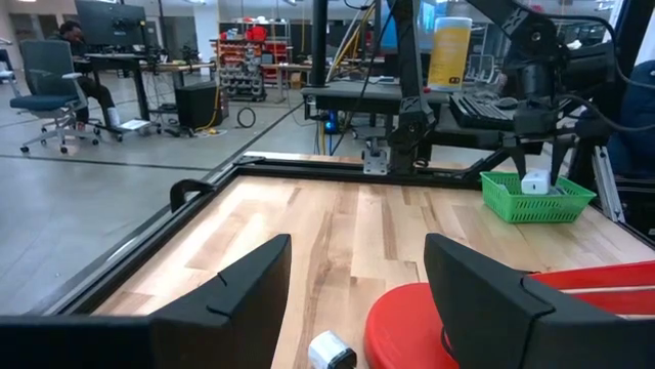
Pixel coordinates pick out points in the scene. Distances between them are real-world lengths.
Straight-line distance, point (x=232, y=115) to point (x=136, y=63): 1.49 m.
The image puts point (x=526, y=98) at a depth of 0.54 m.
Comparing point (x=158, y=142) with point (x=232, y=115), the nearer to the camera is point (x=158, y=142).
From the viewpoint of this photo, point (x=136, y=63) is 3.55 m away.
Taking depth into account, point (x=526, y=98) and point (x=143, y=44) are 4.05 m apart.
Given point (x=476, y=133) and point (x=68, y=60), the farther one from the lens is point (x=68, y=60).
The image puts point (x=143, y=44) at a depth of 3.54 m.
